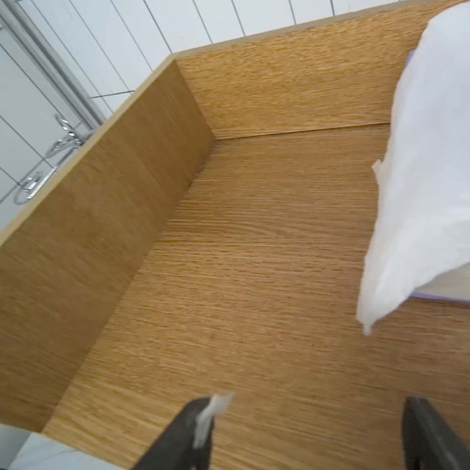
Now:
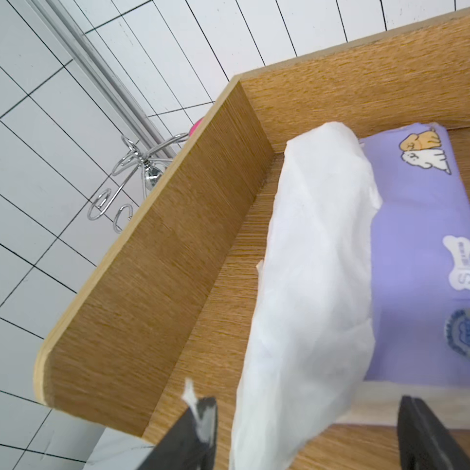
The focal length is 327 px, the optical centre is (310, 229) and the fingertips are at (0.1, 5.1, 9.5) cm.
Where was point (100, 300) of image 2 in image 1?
out of view
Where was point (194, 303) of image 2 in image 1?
[112, 290]
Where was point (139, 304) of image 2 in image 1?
[42, 288]
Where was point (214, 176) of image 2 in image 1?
[141, 156]
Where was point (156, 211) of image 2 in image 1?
[67, 188]
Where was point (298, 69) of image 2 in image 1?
[235, 51]
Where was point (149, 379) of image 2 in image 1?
[52, 369]
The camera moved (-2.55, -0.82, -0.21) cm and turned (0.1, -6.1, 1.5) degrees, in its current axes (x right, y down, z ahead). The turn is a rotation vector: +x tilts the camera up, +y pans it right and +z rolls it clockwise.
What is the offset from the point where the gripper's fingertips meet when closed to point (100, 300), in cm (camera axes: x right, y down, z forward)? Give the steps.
Match in image 1: out of view, so can't triangulate
Estimated depth ≈ 18.4 cm
Right of the camera ≈ -11.8 cm
Down from the camera ≈ 3.7 cm
Offset = (right, down, depth) - fingertips = (-11.8, 3.7, 18.4) - (0.1, 5.1, 9.5) = (-11.9, -1.4, 8.9) cm
Between the fingers? no
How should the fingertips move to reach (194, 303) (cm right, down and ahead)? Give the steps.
Match in image 1: (112, 290)
Lens distortion: small
With the camera's turn undone = (112, 290) rotated by (-0.1, 6.1, -1.5) degrees = (158, 292)
Disparity in x = 158 - 194 = -36 px
Pixels from centre = 158 - 310 = -152 px
Depth = (focal length * move right - pixels from centre * move ahead) / disparity = (327 * (-2.55) - (-152) * (-0.21)) / (-36) = (-833.85 - 31.92) / (-36) = -865.77 / (-36) = 24.0 cm
Right of the camera ≈ -8.6 cm
Down from the camera ≈ 5.1 cm
Offset = (right, down, depth) - fingertips = (-8.6, 5.1, 24.0) - (0.1, 5.1, 9.5) = (-8.7, 0.0, 14.5) cm
Between the fingers? no
